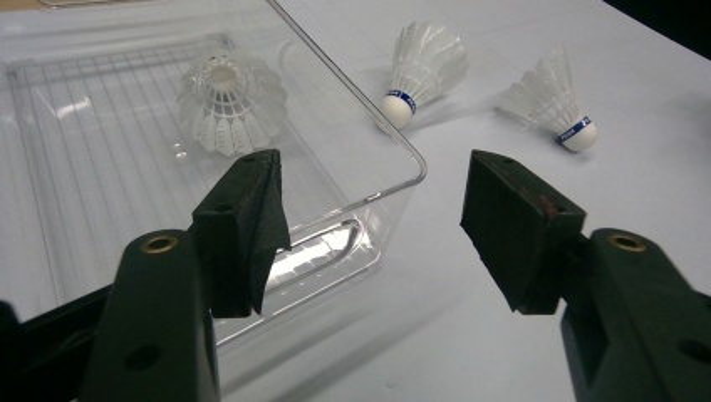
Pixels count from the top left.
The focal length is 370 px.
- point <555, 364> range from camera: 7 inches
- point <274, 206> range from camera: 4 inches
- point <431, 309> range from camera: 8 inches
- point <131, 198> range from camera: 8 inches
